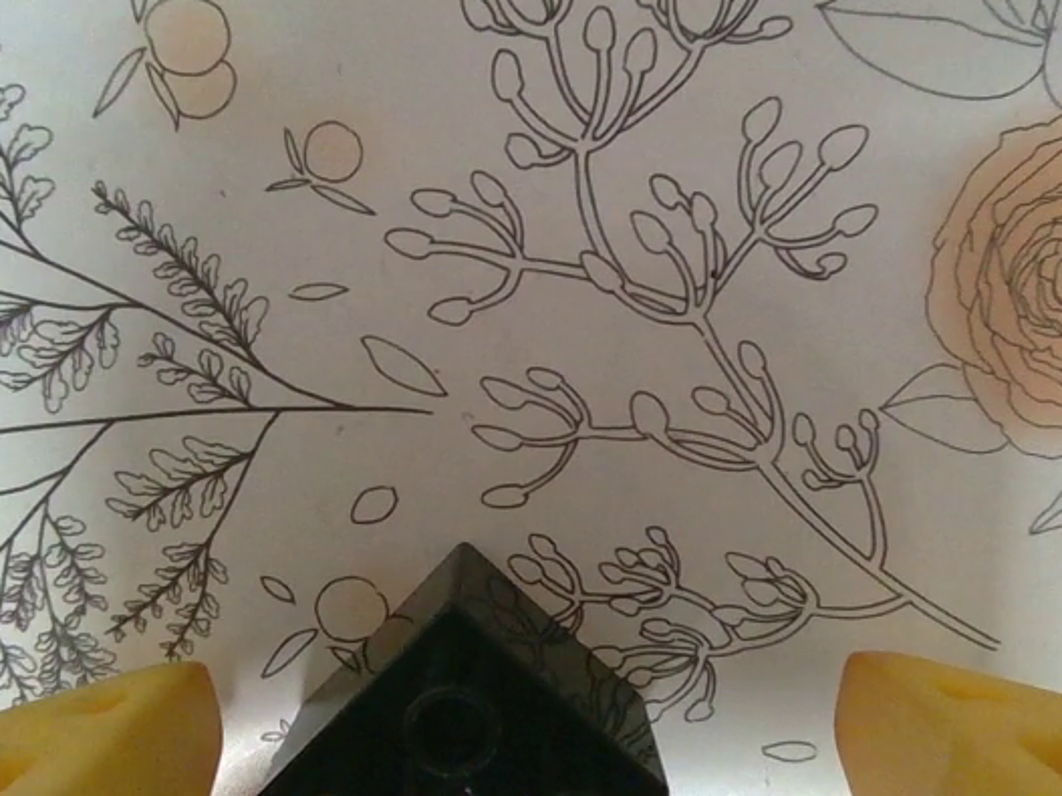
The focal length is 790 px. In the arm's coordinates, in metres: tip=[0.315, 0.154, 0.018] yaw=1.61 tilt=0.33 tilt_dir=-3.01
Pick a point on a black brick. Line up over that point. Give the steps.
Black brick: pixel (464, 732)
Spot straight below the gripper: (529, 698)
Offset right in the image ≈ -0.006 m
Offset up in the image ≈ 0.005 m (as if seen from straight overhead; perspective puts the point's pixel below the landing spot)
Image right, in the arm's axes = (cos(yaw), sin(yaw)) = (cos(1.61), sin(1.61)) = (-0.039, 0.999)
Image up, in the arm's axes = (-sin(yaw), cos(yaw)) = (-0.999, -0.039)
Move = offset right * image right + offset up * image up = -0.006 * (-0.039, 0.999) + 0.005 * (-0.999, -0.039) = (-0.005, -0.006) m
New position = tip + move = (0.315, 0.154) + (-0.005, -0.006) = (0.310, 0.148) m
Length of the move = sqrt((-0.005)^2 + (-0.006)^2) = 0.008 m
Lined up before moving (within 0.02 m)? 0.008 < 0.02, so yes
